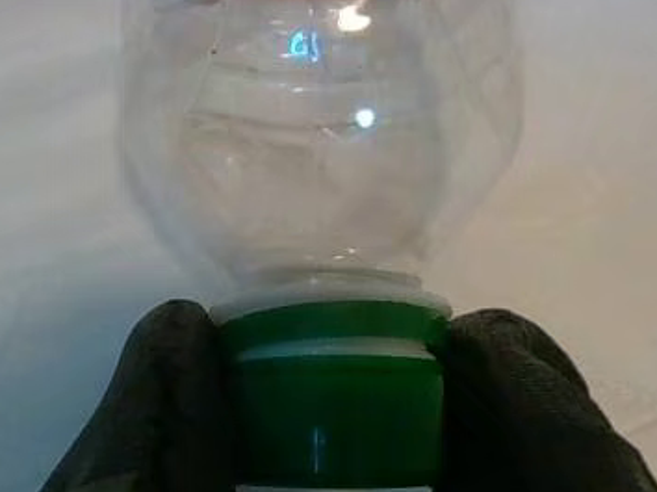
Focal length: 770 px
**How wide is the green cap, so I know how far to open the claw? Measure in centimetres. Answer in JSON.**
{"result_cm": 2.3}

**So how far away from us is the green cap in this picture? Measure in centimetres. Answer in JSON.**
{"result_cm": 8.0}

